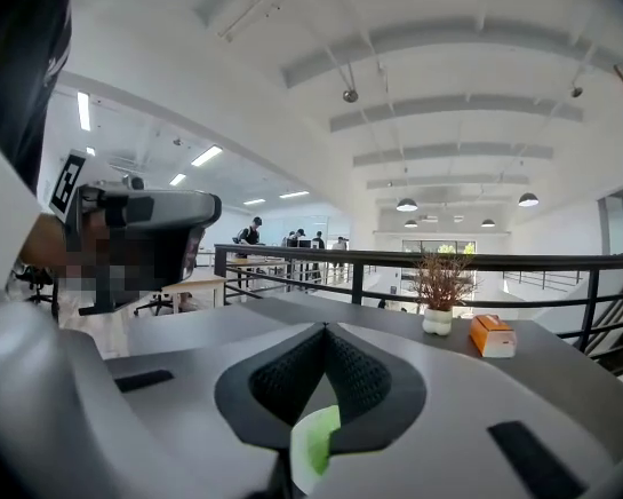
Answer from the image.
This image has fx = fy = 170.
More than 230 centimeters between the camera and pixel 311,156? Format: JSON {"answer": true}
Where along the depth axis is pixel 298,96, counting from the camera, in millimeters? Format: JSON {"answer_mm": 2443}
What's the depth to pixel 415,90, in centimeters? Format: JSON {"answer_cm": 194.4}
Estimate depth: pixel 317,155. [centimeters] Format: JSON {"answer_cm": 321.2}
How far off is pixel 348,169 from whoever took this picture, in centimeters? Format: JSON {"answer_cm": 446.7}
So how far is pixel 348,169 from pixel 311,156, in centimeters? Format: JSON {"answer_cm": 178.5}
